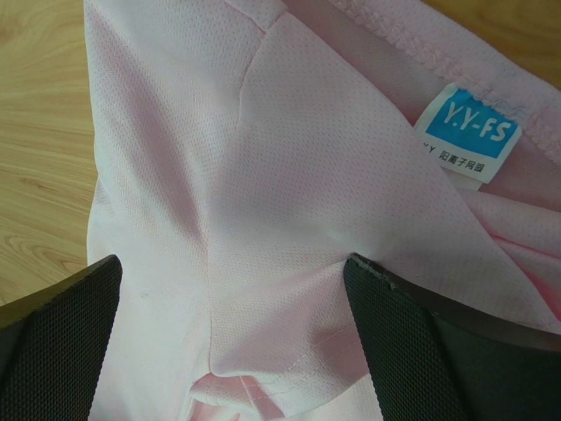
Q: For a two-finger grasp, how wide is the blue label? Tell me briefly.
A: roughly 26 millimeters
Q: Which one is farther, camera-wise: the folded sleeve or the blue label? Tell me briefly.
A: The folded sleeve, I'd say.
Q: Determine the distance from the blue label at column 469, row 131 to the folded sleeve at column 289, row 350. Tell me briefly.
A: Estimated: 107 millimeters.
